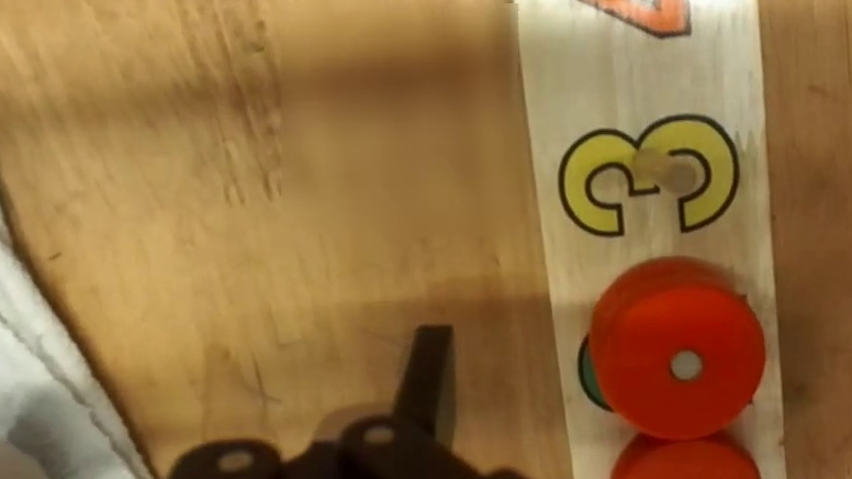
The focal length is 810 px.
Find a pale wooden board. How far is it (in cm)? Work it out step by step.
Pixel: (612, 78)
Endpoints: (539, 193), (766, 180)
Size in pixels = sqrt((766 - 539)^2 + (193 - 180)^2) = 227 px
Physical size ≈ 5.6 cm
Depth = focal length * physical size / size in pixels = 810 * 5.6 / 227 = 20.0 cm
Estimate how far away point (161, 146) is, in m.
0.19
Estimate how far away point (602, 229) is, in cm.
19.7
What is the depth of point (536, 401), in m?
0.21
